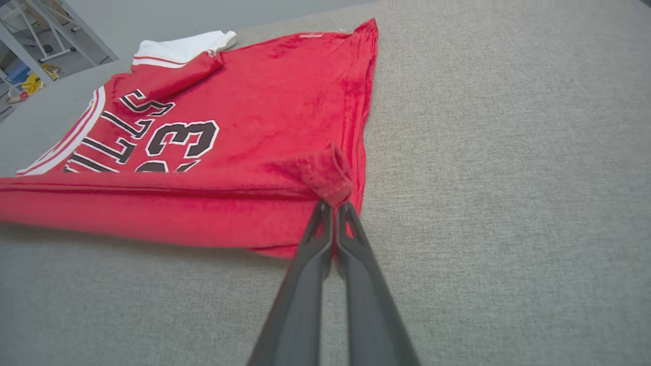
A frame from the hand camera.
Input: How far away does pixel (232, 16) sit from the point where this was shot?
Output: I'd estimate 59.2 centimetres.
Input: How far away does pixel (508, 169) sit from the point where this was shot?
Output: I'd estimate 17.0 centimetres.
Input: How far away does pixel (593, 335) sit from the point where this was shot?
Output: I'd estimate 12.1 centimetres.
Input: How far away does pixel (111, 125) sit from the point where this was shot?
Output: I'd estimate 26.5 centimetres.
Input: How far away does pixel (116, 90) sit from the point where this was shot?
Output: I'd estimate 31.5 centimetres.
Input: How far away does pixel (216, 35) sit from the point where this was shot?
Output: I'd estimate 37.0 centimetres.
